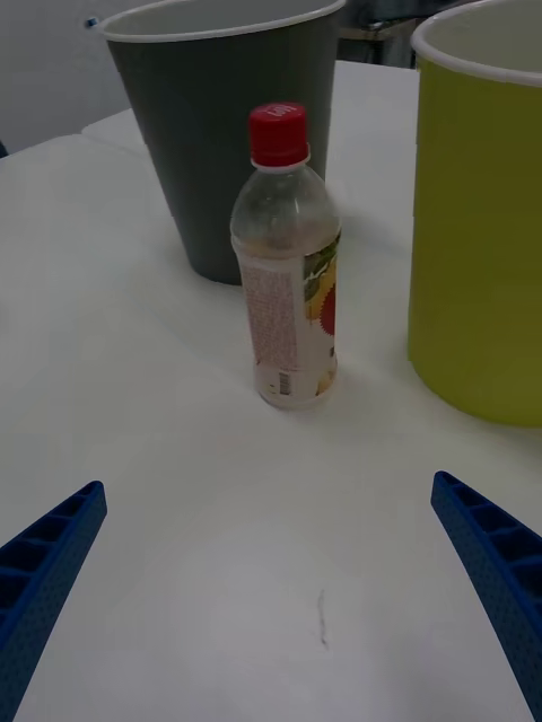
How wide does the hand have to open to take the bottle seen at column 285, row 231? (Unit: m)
Approximately 0.059m.
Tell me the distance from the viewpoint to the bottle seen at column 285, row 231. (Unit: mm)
The bottle seen at column 285, row 231 sits about 247mm away.
